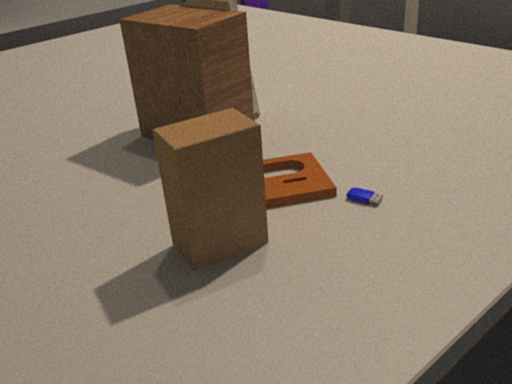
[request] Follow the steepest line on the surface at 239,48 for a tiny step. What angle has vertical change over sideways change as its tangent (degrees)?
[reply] about 90 deg
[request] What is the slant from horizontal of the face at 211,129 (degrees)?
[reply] about 0 deg
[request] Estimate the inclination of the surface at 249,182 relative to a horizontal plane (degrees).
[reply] about 90 deg
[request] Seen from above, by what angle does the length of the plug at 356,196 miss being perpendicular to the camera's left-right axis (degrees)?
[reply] about 56 deg
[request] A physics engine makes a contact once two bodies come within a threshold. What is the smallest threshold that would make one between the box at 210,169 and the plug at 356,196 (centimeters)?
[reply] about 10.1 centimetres
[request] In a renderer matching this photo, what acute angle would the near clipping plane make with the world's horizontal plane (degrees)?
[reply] about 60 deg
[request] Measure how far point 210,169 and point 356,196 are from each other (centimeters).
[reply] about 17.4 centimetres
